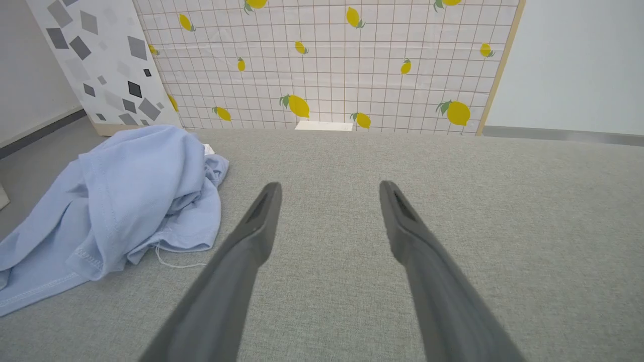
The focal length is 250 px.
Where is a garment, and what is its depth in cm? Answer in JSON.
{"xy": [131, 201], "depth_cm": 21.4}
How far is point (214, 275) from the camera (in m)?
0.06
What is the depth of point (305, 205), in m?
0.29
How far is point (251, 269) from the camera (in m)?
0.07
